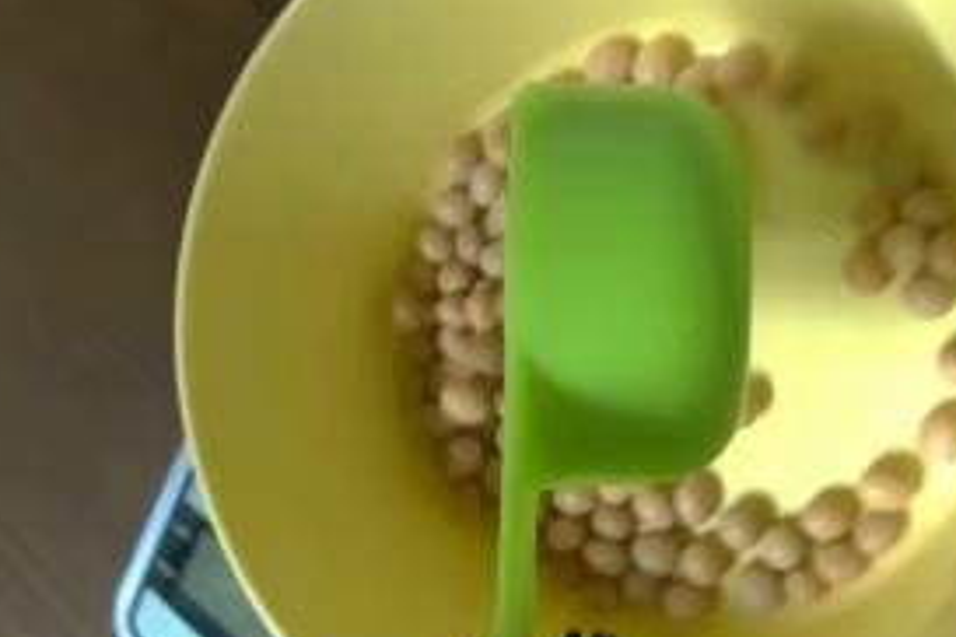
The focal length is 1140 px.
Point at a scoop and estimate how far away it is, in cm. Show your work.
Position in the image: (632, 215)
Edge pixels: (505, 411), (736, 418)
Span in pixels = sqrt((736 - 505)**2 + (418 - 411)**2) = 231 px
Real span ~ 2.3 cm
Distance = focal length * real span / span in pixels = 1140 * 2.3 / 231 = 11.4 cm
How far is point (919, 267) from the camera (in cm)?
15.4
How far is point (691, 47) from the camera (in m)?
0.166
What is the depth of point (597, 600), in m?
0.174
